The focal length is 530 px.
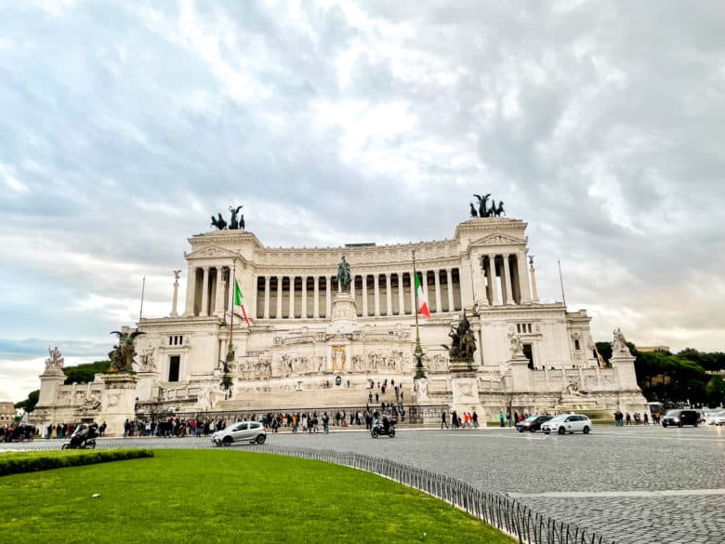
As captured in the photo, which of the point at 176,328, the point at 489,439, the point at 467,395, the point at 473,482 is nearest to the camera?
the point at 473,482

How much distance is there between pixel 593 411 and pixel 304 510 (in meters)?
43.2

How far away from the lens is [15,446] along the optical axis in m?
28.8

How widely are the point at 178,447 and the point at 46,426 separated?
33.6 meters

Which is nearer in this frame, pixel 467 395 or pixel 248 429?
pixel 248 429

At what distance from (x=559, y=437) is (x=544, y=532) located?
2044cm

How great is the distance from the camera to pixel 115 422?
1413 inches

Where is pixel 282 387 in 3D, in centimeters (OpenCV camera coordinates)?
(-850, 1224, 5603)

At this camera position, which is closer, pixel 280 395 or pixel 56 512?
pixel 56 512

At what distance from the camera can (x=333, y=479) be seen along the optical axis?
467 inches

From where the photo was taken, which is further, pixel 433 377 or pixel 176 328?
pixel 176 328

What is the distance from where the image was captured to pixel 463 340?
35.5 meters

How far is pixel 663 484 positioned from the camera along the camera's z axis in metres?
10.7

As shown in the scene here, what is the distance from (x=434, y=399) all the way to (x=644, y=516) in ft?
116

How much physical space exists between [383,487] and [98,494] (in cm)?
547

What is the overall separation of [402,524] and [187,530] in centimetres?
294

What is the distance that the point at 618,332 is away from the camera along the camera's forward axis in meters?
51.3

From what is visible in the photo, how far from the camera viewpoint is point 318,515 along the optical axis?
312 inches

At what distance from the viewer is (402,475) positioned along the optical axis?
12.6m

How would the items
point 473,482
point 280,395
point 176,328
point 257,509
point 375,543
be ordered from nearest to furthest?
point 375,543 < point 257,509 < point 473,482 < point 280,395 < point 176,328

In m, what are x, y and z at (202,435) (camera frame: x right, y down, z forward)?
(-10.72, 10.97, 35.43)

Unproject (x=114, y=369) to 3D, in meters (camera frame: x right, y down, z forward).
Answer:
(-17.02, 6.74, 36.40)

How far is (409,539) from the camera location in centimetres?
662
